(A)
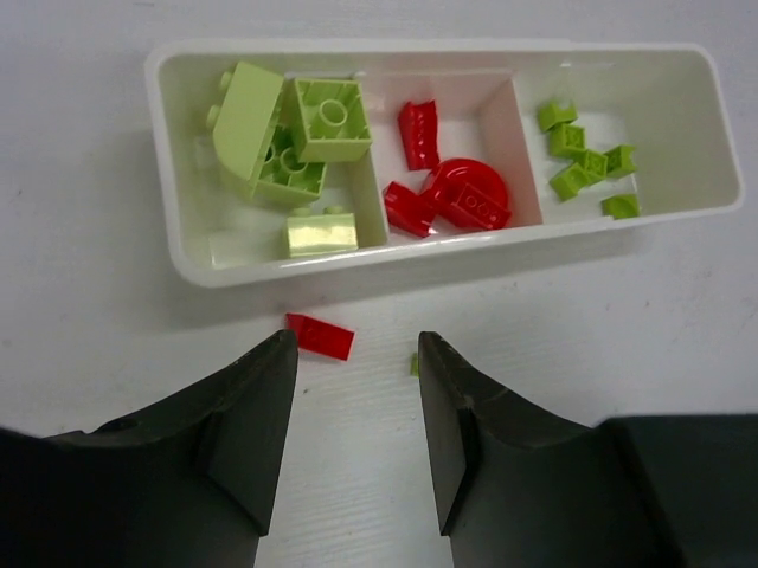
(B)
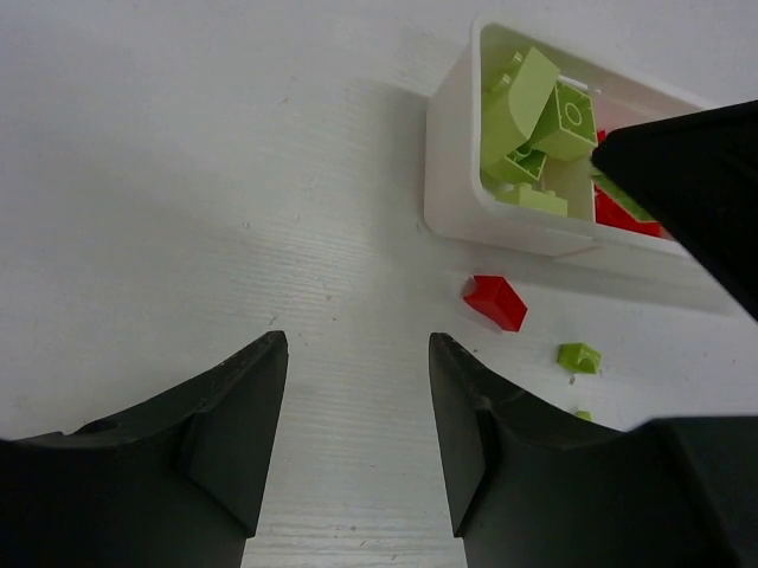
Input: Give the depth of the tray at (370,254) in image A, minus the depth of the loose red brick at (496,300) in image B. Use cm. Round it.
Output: -5 cm
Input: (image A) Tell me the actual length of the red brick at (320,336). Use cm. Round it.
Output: 3 cm
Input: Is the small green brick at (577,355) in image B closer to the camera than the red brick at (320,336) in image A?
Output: No
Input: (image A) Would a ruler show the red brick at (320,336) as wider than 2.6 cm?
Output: No
